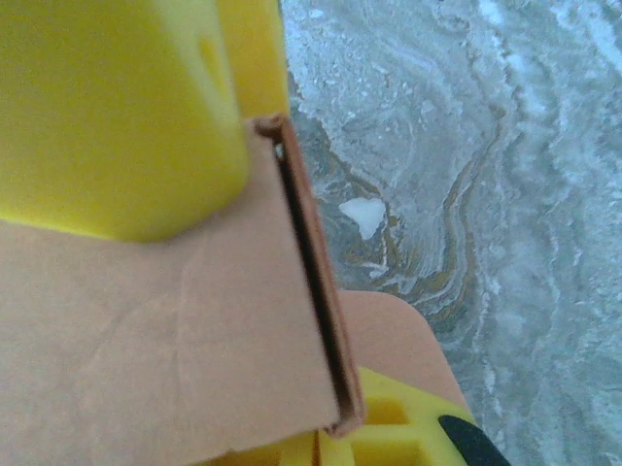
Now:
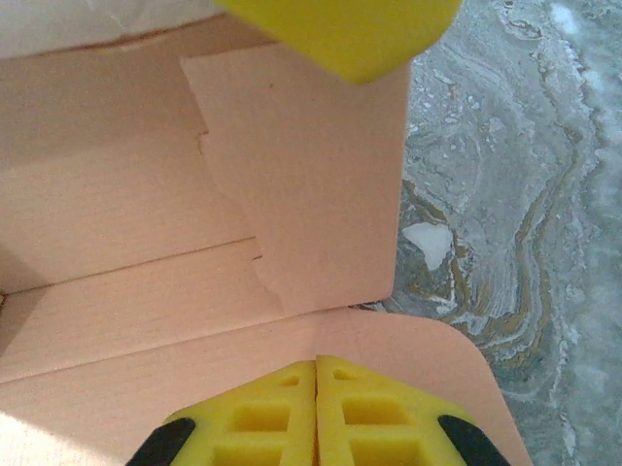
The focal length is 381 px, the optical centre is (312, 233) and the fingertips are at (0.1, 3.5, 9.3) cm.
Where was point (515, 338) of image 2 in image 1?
[442, 294]
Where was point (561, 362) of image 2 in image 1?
[483, 312]
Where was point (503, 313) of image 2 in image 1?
[432, 272]
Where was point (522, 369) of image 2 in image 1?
[448, 321]
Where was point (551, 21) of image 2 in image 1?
[478, 14]
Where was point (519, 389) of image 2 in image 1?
[445, 339]
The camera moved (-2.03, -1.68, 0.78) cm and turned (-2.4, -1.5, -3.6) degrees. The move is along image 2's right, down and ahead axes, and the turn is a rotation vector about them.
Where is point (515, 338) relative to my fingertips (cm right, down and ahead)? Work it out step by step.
Same point in image 1: (442, 294)
Lens distortion: small
Corrected for the turn = (442, 294) rotated by (2.4, 1.5, 3.6) degrees = (449, 287)
Shift in x = 449 - 515 = -66 px
Pixels from centre = 449 - 312 = 137 px
Depth = (focal length * move right - pixels from centre * move ahead) / shift = (381 * (-2.03) - 137 * 0.78) / (-66) = (-773.43 - 106.86) / (-66) = -880.29 / (-66) = 13.3 cm
Right of the camera = (x - centre x) * depth / focal length = (515 - 312) * 13.3 / 381 = 7.1 cm
Down from the camera = (y - centre y) * depth / focal length = (338 - 233) * 13.3 / 381 = 3.7 cm
From the fingertips = (right, down, depth) - fingertips = (7.1, 3.7, 13.3) - (0.1, 3.5, 9.3) = (7.0, 0.2, 4.0) cm
Between the fingers? no
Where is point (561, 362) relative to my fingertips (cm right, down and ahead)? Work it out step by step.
Same point in image 1: (483, 312)
Lens distortion: small
Corrected for the turn = (483, 312) rotated by (2.4, 1.5, 3.6) degrees = (489, 307)
Shift in x = 489 - 561 = -72 px
Pixels from centre = 489 - 312 = 177 px
Depth = (focal length * move right - pixels from centre * move ahead) / shift = (381 * (-2.03) - 177 * 0.78) / (-72) = (-773.43 - 138.06) / (-72) = -911.49 / (-72) = 12.7 cm
Right of the camera = (x - centre x) * depth / focal length = (561 - 312) * 12.7 / 381 = 8.3 cm
Down from the camera = (y - centre y) * depth / focal length = (362 - 233) * 12.7 / 381 = 4.3 cm
From the fingertips = (right, down, depth) - fingertips = (8.3, 4.3, 12.7) - (0.1, 3.5, 9.3) = (8.2, 0.8, 3.4) cm
Between the fingers? no
